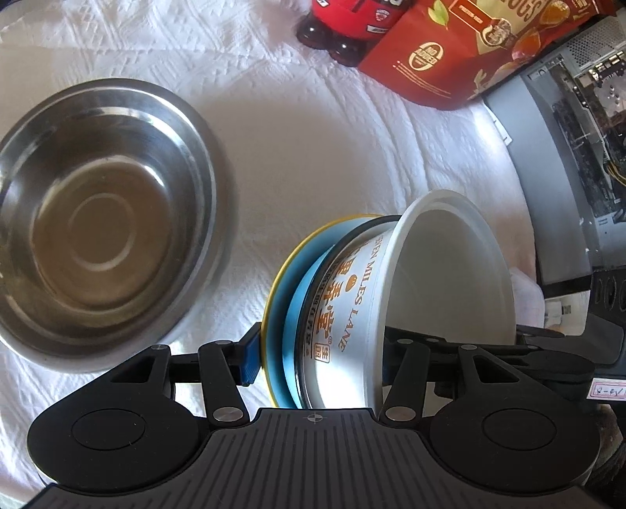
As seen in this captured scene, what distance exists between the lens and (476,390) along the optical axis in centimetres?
6.4

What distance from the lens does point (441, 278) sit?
0.180 m

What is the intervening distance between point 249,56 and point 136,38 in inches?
4.80

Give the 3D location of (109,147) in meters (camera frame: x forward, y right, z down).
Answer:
(0.161, -0.147, -0.081)

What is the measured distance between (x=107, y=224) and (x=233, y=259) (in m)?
0.096

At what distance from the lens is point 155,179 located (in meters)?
0.179

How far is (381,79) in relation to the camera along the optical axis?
31.1 centimetres

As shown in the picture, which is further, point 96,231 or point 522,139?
point 522,139

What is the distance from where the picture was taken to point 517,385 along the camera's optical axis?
0.062 metres

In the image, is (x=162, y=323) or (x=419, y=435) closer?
(x=419, y=435)

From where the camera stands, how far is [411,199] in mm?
288

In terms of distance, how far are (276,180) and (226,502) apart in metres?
0.221

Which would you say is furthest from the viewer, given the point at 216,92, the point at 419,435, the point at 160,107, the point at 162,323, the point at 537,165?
the point at 537,165

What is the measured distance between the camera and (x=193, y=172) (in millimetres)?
164

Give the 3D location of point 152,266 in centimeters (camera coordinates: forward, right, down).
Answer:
(17.1, -10.7, 0.5)

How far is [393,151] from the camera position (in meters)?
0.292

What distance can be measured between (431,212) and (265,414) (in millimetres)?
130

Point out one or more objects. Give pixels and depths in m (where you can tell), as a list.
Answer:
- red pouch [462, 51]: 0.230 m
- large steel bowl [98, 219]: 0.160 m
- red toy car [344, 27]: 0.237 m
- open computer case [578, 137]
- white paper bowl [442, 282]: 0.180 m
